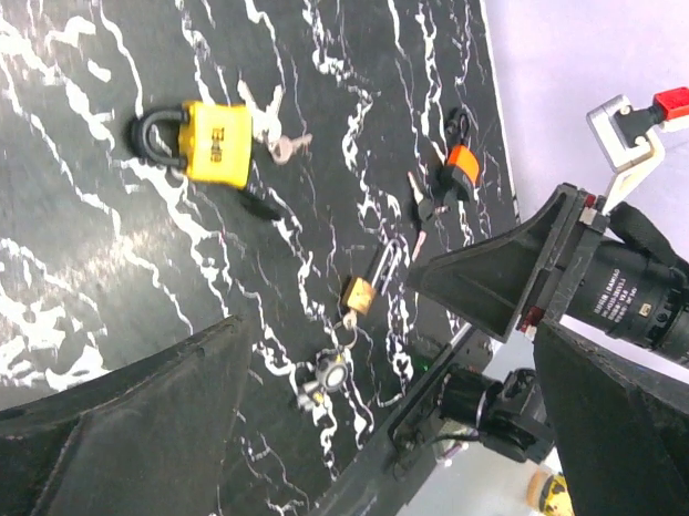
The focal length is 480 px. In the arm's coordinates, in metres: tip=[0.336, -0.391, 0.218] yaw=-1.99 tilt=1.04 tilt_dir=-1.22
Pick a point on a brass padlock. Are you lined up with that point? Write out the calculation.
Brass padlock: pixel (358, 292)
Spot straight below the gripper: (119, 249)
Offset right in the picture ≈ 0.184 m
Offset up in the picture ≈ -0.064 m
Picture right, in the arm's axes = (cos(yaw), sin(yaw)) = (cos(-1.99), sin(-1.99)) = (-0.407, -0.913)
Picture up, in the arm's axes = (-sin(yaw), cos(yaw)) = (0.913, -0.407)
Move = offset right × picture right + offset up × picture up = 0.184 × (-0.407, -0.913) + (-0.064) × (0.913, -0.407) = (-0.133, -0.142) m
Target = tip + move = (0.336, -0.391) + (-0.133, -0.142) = (0.203, -0.533) m
Distance to move = √((-0.133)² + (-0.142)²) = 0.195 m
Lined up (within 0.02 m)? 0.195 ≥ 0.02, so no
